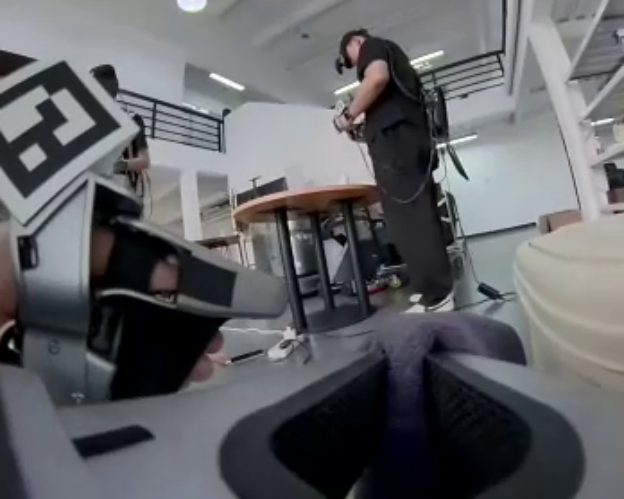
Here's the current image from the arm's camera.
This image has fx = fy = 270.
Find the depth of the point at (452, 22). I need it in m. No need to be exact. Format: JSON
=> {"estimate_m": 4.7}
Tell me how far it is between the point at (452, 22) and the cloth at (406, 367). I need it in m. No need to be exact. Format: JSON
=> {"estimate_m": 8.0}
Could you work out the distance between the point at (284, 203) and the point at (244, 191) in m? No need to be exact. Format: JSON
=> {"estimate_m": 3.8}
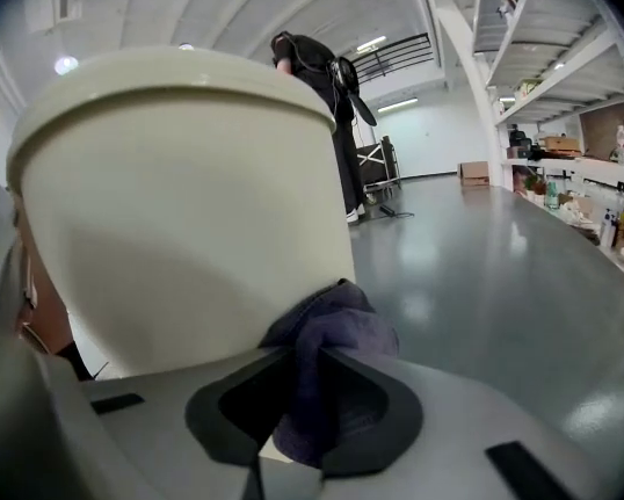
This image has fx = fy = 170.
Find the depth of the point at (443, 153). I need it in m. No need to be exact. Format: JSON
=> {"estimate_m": 3.9}
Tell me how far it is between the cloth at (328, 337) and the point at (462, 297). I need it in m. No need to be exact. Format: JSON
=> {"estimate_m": 0.4}
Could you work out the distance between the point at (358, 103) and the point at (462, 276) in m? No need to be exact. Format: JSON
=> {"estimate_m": 1.2}
